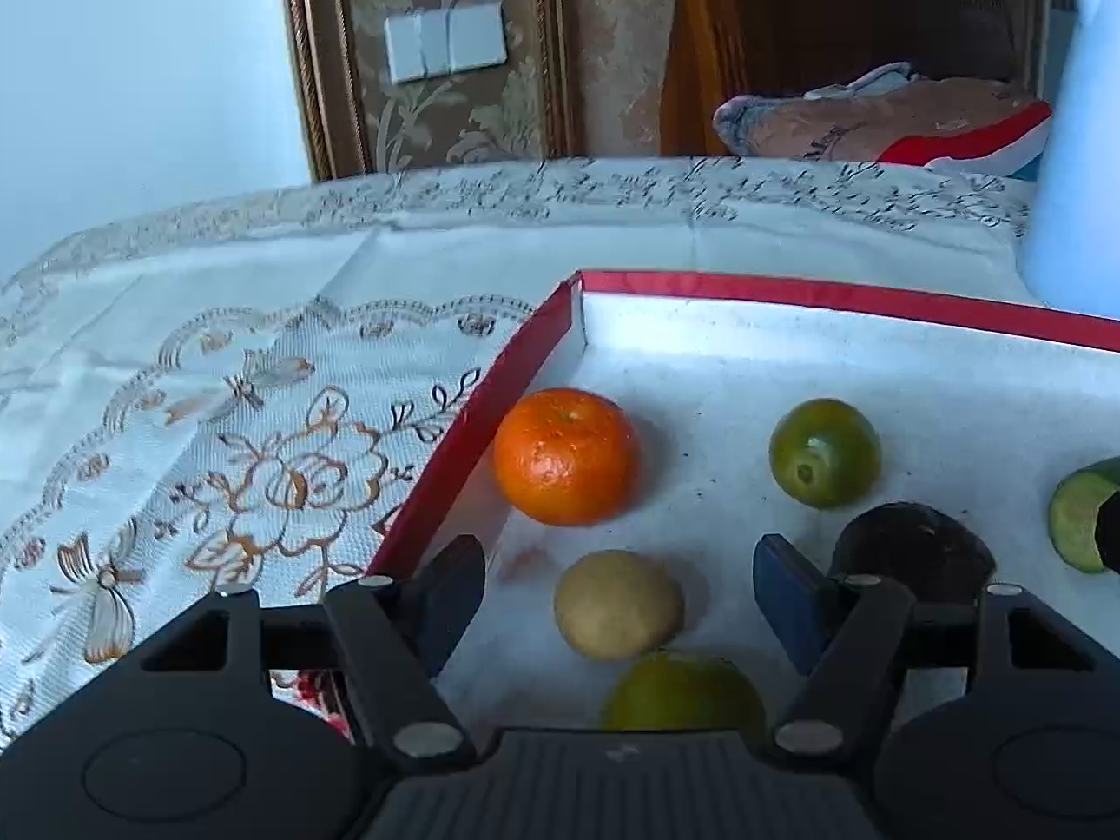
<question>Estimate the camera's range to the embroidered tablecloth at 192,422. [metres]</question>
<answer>0.240</answer>
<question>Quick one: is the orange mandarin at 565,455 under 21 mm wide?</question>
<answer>nope</answer>
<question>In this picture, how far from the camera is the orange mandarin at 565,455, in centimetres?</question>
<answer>17.2</answer>
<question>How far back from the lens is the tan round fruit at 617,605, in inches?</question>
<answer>5.6</answer>
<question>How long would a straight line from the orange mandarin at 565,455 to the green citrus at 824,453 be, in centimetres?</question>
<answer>7.2</answer>
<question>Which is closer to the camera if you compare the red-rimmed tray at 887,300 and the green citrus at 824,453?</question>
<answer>green citrus</answer>
